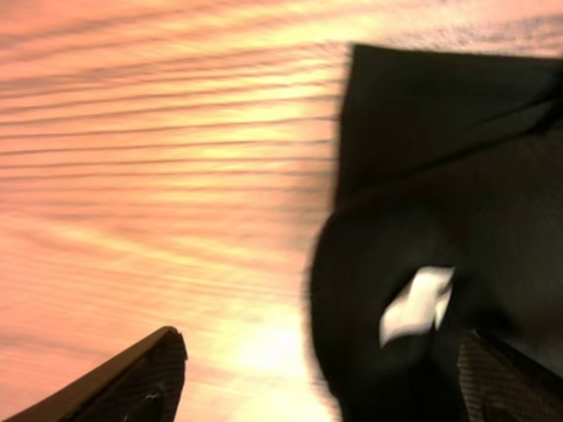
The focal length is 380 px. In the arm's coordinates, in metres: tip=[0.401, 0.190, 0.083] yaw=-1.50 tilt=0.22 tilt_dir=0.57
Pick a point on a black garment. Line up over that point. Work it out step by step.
Black garment: pixel (472, 156)
Where the gripper would land: (342, 238)
Offset right in the picture ≈ 0.055 m
Offset up in the picture ≈ 0.041 m
Picture right, in the arm's axes = (cos(yaw), sin(yaw)) = (cos(-1.50), sin(-1.50)) = (0.071, -0.997)
Picture up, in the arm's axes = (-sin(yaw), cos(yaw)) = (0.997, 0.071)
Move = offset right × picture right + offset up × picture up = 0.055 × (0.071, -0.997) + 0.041 × (0.997, 0.071) = (0.045, -0.052) m
Target = tip + move = (0.401, 0.190) + (0.045, -0.052) = (0.446, 0.138) m
Length of the move = √(0.045² + (-0.052)²) = 0.069 m
Lined up already (within 0.02 m)? 0.069 ≥ 0.02, so no
